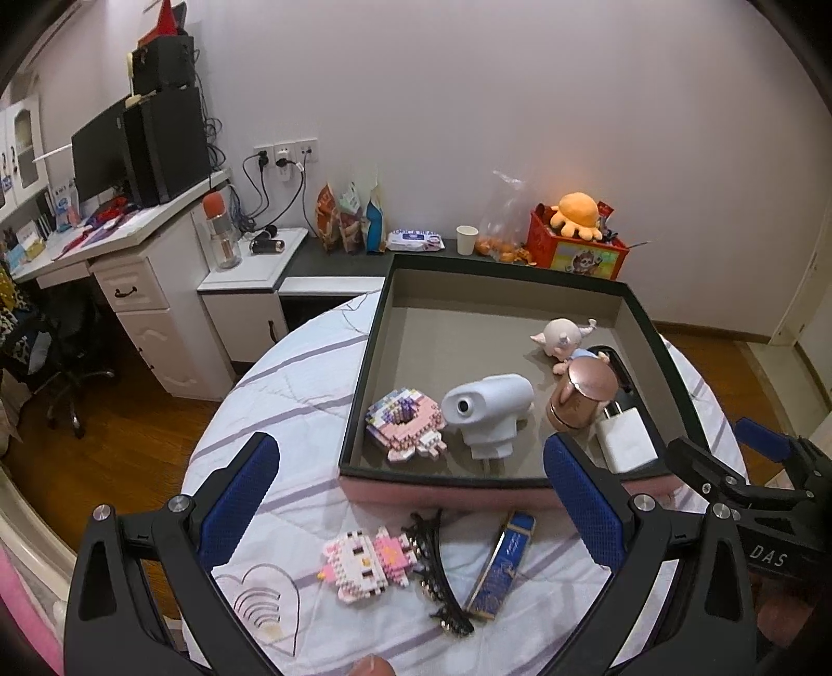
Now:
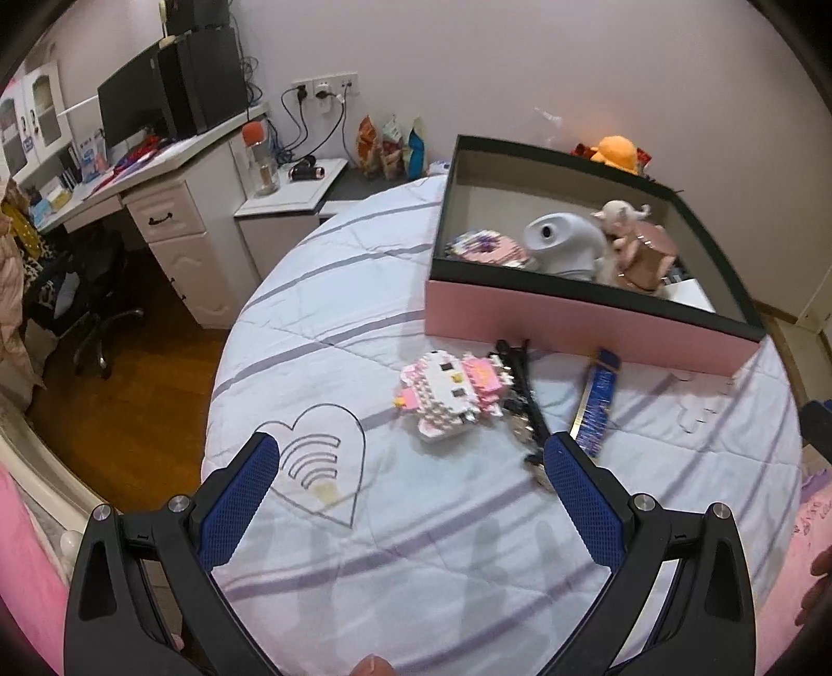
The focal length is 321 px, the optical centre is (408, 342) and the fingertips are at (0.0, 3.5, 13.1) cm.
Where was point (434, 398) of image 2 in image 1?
[347, 577]
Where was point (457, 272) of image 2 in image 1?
[365, 473]
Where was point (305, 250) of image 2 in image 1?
[242, 397]
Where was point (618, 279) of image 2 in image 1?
[550, 416]
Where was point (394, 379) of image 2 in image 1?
[320, 549]
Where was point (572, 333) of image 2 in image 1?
[485, 501]
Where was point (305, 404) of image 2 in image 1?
[250, 563]
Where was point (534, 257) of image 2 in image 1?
[452, 424]
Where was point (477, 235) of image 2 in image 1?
[399, 398]
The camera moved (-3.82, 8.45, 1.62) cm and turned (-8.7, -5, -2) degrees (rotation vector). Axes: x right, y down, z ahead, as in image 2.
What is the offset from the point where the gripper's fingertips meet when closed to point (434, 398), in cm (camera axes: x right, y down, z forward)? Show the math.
In image 1: (347, 577)
Lens distortion: too large to triangulate
Depth by eye ≈ 15.2 cm
Right of the camera = (x − centre x) × depth ÷ focal length = (434 − 408) × 15.2 ÷ 321 = 1.2 cm
Down from the camera = (y − centre y) × depth ÷ focal length = (398 − 342) × 15.2 ÷ 321 = 2.7 cm
From the fingertips = (right, down, depth) − fingertips = (1.2, 2.7, 15.2) − (0.0, 3.5, 13.1) = (1.2, -0.8, 2.1) cm
Between the fingers? no
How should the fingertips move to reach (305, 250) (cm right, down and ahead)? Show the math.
In image 1: (242, 397)
Lens distortion: too large to triangulate
Depth by eye ≈ 26.5 cm
Right of the camera ≈ -9.0 cm
Down from the camera ≈ -8.1 cm
From the fingertips = (right, down, depth) − fingertips = (-9.0, -8.1, 26.5) − (0.0, 3.5, 13.1) = (-9.0, -11.6, 13.4) cm
Between the fingers? no
